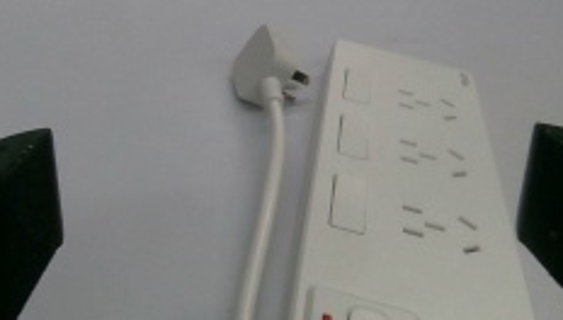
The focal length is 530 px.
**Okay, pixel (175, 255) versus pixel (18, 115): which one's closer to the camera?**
pixel (175, 255)

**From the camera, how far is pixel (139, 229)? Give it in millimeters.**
212

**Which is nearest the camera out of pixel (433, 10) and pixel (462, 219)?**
pixel (462, 219)

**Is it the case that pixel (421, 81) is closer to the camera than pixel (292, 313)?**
no

